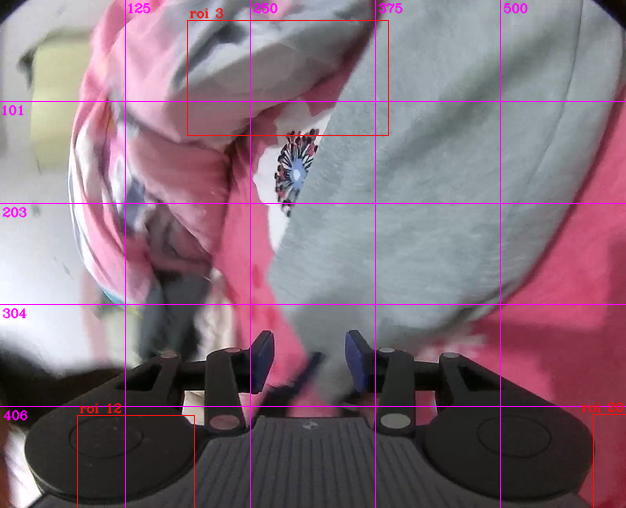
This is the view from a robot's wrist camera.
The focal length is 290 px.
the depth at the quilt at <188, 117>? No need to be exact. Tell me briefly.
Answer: Roughly 30 centimetres from the viewpoint.
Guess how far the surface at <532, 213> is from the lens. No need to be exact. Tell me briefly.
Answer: Looks like 13 centimetres.
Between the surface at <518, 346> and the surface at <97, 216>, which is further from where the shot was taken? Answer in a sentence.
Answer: My answer is the surface at <97, 216>.
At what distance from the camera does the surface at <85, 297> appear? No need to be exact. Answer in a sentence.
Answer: It's about 137 centimetres away.
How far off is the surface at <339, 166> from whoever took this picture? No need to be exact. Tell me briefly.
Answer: Close to 29 centimetres.
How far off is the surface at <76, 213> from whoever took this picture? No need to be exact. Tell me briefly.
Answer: 57 centimetres or so.
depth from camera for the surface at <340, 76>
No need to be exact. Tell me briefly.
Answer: Estimated at 30 centimetres.
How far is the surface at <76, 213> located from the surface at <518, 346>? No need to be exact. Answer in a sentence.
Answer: They're about 89 centimetres apart.
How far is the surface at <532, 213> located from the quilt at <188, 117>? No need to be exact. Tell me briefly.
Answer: About 36 centimetres apart.
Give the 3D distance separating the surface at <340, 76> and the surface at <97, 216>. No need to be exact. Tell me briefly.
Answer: ~63 centimetres
